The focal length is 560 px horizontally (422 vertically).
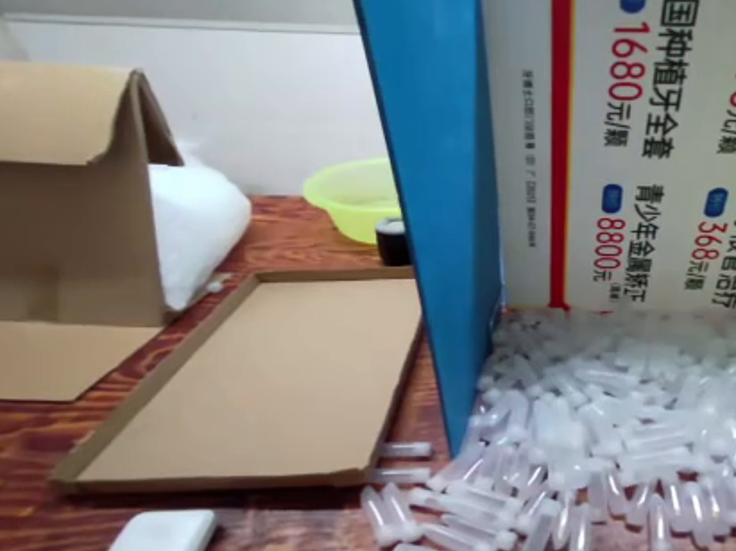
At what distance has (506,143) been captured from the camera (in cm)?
61.9

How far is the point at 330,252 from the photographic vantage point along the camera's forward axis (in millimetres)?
1101

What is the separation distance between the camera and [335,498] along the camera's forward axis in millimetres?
583

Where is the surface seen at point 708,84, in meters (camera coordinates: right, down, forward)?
(0.331, -0.259, 0.492)

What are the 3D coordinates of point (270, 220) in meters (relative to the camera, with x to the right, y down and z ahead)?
(-0.174, -0.146, 1.241)

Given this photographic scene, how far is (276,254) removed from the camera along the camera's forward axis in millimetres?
1108

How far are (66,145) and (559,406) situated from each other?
701 mm

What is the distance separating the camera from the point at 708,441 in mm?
506

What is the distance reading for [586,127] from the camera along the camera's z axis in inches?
22.63

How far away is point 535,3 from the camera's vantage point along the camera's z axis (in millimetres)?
500

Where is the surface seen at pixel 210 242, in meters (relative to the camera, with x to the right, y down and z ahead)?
(-0.224, -0.068, 1.005)

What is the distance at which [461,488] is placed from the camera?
545mm

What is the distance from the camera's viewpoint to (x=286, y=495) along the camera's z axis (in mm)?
603
